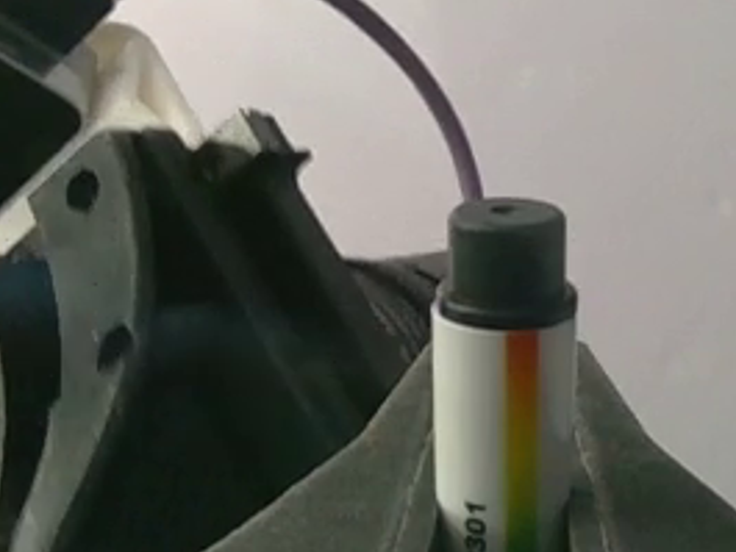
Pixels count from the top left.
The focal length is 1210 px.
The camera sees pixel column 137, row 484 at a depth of 0.19 m.
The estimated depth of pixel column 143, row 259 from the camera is 0.20 m.
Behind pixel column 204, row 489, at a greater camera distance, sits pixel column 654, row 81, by 0.60 m.
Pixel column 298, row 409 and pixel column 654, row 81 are 0.65 m apart.
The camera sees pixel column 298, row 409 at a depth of 0.20 m.
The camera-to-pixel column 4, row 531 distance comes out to 0.20 m.
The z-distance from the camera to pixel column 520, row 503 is 0.09 m.
